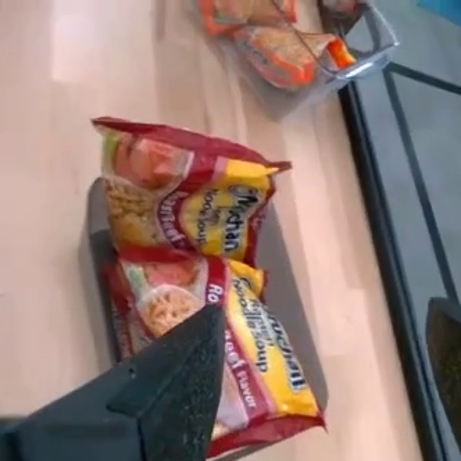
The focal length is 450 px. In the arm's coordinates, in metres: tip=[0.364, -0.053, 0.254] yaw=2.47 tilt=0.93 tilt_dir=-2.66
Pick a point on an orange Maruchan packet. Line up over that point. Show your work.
Orange Maruchan packet: pixel (285, 53)
Going straight down, the gripper lands at: (115, 420)
Offset right in the image ≈ 0.099 m
Offset up in the image ≈ 0.356 m
Image right, in the arm's axes = (cos(yaw), sin(yaw)) = (cos(2.47), sin(2.47)) = (-0.783, 0.622)
Image up, in the arm's axes = (-sin(yaw), cos(yaw)) = (-0.622, -0.783)
Move = offset right × image right + offset up × image up = 0.099 × (-0.783, 0.622) + 0.356 × (-0.622, -0.783) = (-0.299, -0.217) m
New position = tip + move = (0.364, -0.053) + (-0.299, -0.217) = (0.065, -0.270) m
Length of the move = √((-0.299)² + (-0.217)²) = 0.369 m
Lined up before moving (within 0.02 m)? 0.369 ≥ 0.02, so no
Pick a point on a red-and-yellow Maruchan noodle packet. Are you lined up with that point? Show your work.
Red-and-yellow Maruchan noodle packet: pixel (189, 182)
Going straight down, the gripper lands at: (115, 420)
Offset right in the image ≈ 0.001 m
Offset up in the image ≈ 0.126 m
Image right, in the arm's axes = (cos(yaw), sin(yaw)) = (cos(2.47), sin(2.47)) = (-0.783, 0.622)
Image up, in the arm's axes = (-sin(yaw), cos(yaw)) = (-0.622, -0.783)
Move = offset right × image right + offset up × image up = 0.001 × (-0.783, 0.622) + 0.126 × (-0.622, -0.783) = (-0.079, -0.098) m
New position = tip + move = (0.364, -0.053) + (-0.079, -0.098) = (0.285, -0.151) m
Length of the move = √((-0.079)² + (-0.098)²) = 0.126 m
Lined up (within 0.02 m)? 0.126 ≥ 0.02, so no
